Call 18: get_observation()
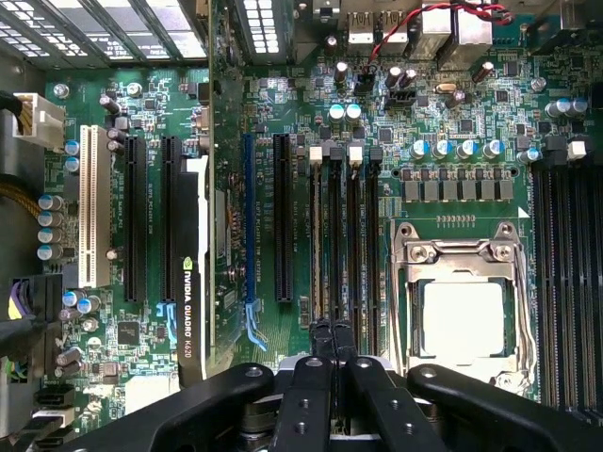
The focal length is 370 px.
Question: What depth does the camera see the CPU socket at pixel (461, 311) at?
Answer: About 198 mm

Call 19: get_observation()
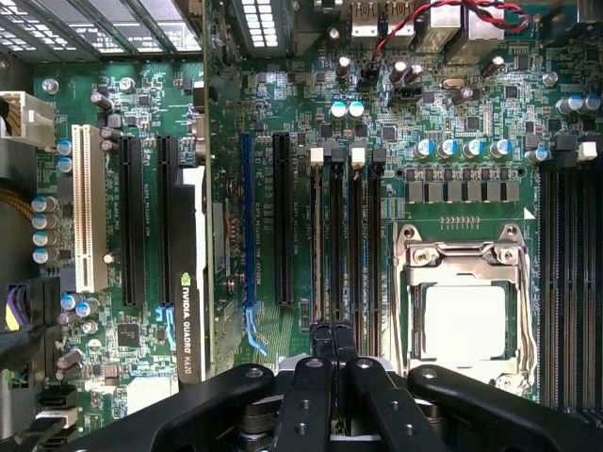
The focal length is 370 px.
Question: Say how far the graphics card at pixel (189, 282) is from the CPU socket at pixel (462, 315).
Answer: About 144 mm

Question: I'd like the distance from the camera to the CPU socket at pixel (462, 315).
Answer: About 197 mm

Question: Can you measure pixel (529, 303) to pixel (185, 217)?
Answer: About 184 mm

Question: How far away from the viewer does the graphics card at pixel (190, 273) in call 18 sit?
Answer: About 137 mm

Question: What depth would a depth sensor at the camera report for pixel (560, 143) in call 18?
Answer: About 203 mm

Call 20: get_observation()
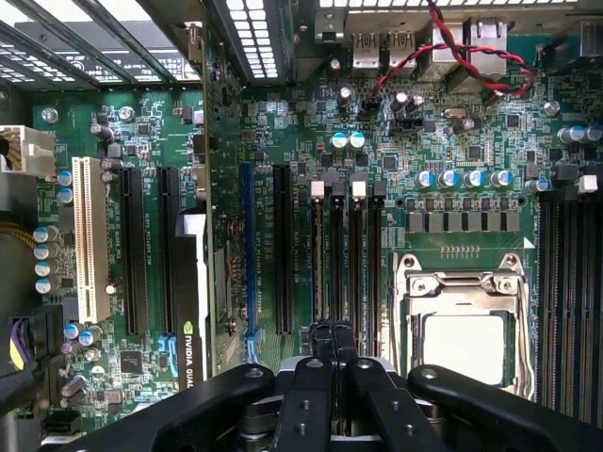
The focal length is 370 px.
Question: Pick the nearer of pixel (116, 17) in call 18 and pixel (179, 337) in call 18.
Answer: Pixel (179, 337) in call 18

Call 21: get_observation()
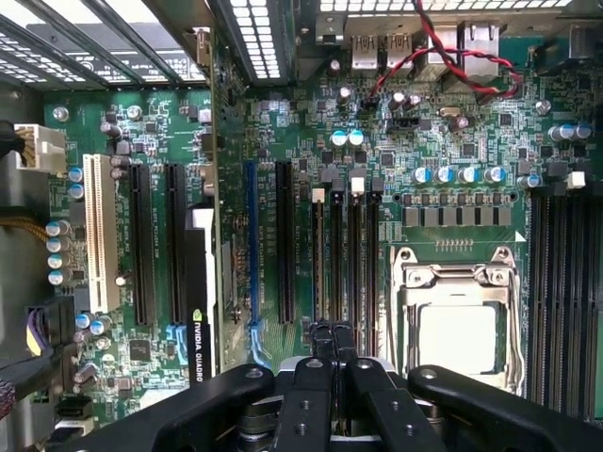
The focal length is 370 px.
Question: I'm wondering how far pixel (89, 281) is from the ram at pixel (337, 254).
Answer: About 136 mm

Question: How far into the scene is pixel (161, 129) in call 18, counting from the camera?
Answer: About 210 mm

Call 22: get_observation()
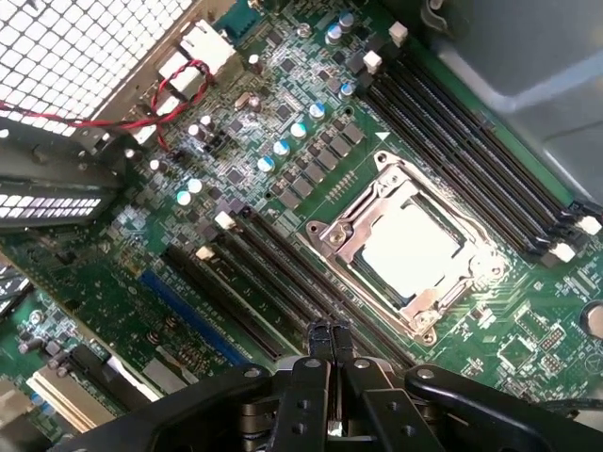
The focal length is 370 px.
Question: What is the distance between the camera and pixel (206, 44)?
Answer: About 182 mm

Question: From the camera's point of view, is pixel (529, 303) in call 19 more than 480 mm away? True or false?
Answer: False

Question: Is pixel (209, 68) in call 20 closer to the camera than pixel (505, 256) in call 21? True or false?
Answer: True

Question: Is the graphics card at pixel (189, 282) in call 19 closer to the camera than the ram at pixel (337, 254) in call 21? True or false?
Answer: True

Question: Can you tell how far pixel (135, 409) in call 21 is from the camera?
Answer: About 220 mm

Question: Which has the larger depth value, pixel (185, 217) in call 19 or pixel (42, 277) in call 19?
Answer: Pixel (42, 277) in call 19

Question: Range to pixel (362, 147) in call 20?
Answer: About 200 mm

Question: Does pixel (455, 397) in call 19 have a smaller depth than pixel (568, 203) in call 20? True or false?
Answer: True

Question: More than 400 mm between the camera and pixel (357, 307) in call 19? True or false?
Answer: False

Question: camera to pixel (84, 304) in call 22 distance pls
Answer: About 155 mm

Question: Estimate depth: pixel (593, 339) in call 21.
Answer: About 213 mm

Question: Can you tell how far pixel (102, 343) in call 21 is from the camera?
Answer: About 215 mm

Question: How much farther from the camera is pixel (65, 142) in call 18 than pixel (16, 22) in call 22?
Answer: 97 mm

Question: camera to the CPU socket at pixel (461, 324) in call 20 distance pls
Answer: About 199 mm

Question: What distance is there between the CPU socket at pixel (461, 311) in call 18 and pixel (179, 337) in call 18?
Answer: About 145 mm

